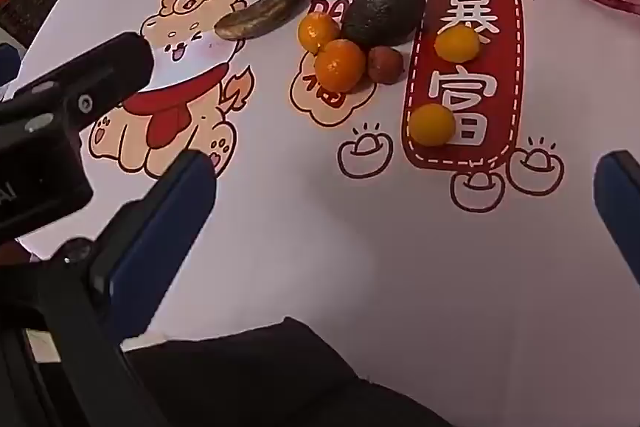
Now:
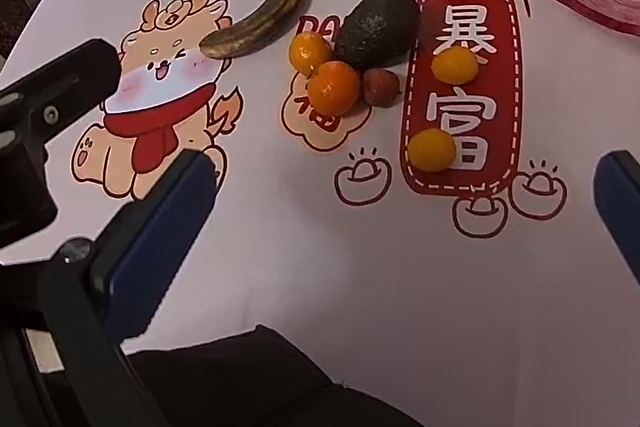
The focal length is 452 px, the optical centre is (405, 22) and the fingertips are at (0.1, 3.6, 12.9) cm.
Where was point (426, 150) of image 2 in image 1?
[427, 124]
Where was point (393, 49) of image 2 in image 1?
[398, 29]
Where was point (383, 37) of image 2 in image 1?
[388, 16]
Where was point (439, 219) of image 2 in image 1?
[437, 193]
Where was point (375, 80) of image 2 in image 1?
[380, 57]
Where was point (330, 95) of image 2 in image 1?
[336, 71]
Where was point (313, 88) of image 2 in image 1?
[320, 65]
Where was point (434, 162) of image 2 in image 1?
[434, 137]
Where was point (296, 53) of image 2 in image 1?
[305, 32]
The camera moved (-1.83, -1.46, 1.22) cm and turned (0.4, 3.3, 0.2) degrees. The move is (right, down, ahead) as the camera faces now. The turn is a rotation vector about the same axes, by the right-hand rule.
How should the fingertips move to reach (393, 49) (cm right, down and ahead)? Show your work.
Match in image 1: (398, 29)
Lens distortion: small
Corrected for the turn = (398, 29) rotated by (-0.4, -3.3, -0.2) degrees = (372, 32)
Disparity in x = 372 − 393 = -21 px
Pixels from centre = 372 − 405 = -33 px
Depth = (focal length × move right − pixels from centre × move ahead) ÷ disparity = (452 × (-1.83) − (-33) × 1.22) ÷ (-21) = (-827.16 − (-40.26)) ÷ (-21) = -786.9 ÷ (-21) = 37.5 cm
Right of the camera = (x − centre x) × depth ÷ focal length = (393 − 405) × 37.5 ÷ 452 = -1.0 cm
Down from the camera = (y − centre y) × depth ÷ focal length = (49 − 22) × 37.5 ÷ 452 = 2.2 cm
Offset = (right, down, depth) − fingertips = (-1.0, 2.2, 37.5) − (0.1, 3.6, 12.9) = (-1.1, -1.4, 24.6) cm
Between the fingers? no
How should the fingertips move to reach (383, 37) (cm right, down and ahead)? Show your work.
Match in image 1: (388, 16)
Lens distortion: small
Corrected for the turn = (388, 16) rotated by (-0.4, -3.3, -0.2) degrees = (362, 19)
Disparity in x = 362 − 383 = -21 px
Pixels from centre = 362 − 405 = -43 px
Depth = (focal length × move right − pixels from centre × move ahead) ÷ disparity = (452 × (-1.83) − (-43) × 1.22) ÷ (-21) = (-827.16 − (-52.46)) ÷ (-21) = -774.7 ÷ (-21) = 36.9 cm
Right of the camera = (x − centre x) × depth ÷ focal length = (383 − 405) × 36.9 ÷ 452 = -1.8 cm
Down from the camera = (y − centre y) × depth ÷ focal length = (37 − 22) × 36.9 ÷ 452 = 1.2 cm
Offset = (right, down, depth) − fingertips = (-1.8, 1.2, 36.9) − (0.1, 3.6, 12.9) = (-1.9, -2.4, 24.0) cm
Between the fingers? no
